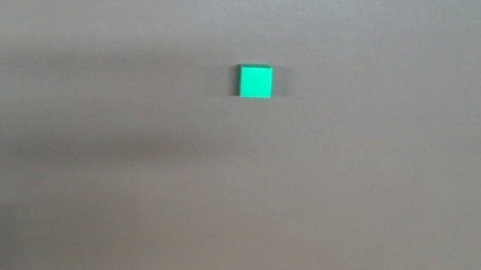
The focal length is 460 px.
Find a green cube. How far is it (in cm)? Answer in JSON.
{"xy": [255, 77], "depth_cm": 52.9}
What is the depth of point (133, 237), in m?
0.61
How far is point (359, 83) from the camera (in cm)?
56.6
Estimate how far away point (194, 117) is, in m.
0.57
